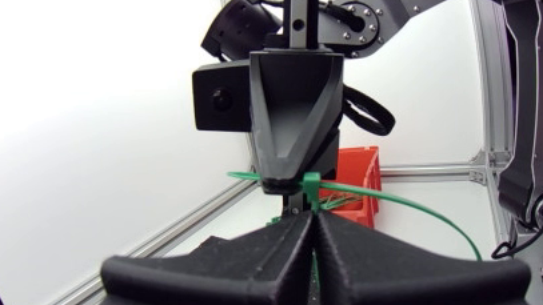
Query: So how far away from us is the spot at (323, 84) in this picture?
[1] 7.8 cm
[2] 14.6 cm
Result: 2
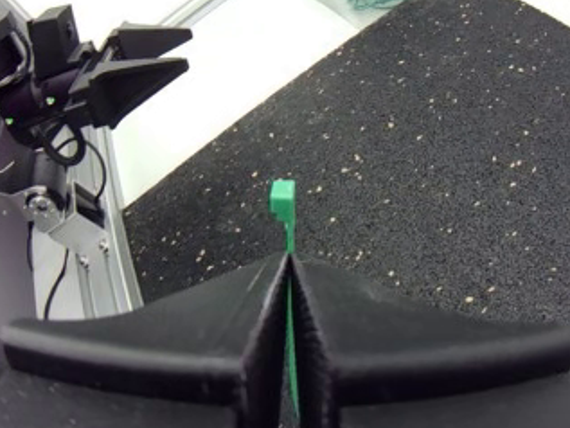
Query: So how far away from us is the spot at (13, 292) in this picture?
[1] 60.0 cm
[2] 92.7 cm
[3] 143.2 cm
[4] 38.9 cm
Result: 3
